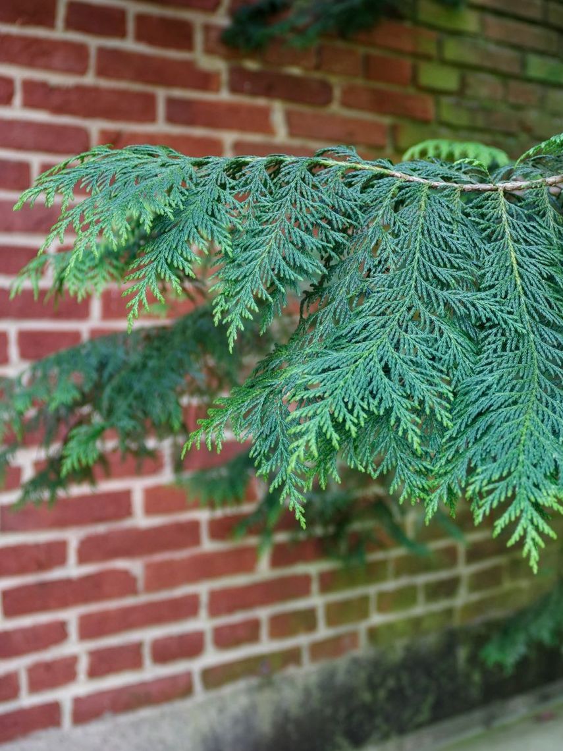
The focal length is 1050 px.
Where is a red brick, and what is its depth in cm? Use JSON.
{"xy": [89, 101], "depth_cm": 154.6}
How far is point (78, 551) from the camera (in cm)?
158.3
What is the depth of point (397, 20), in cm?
179.7
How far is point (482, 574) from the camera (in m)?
1.957
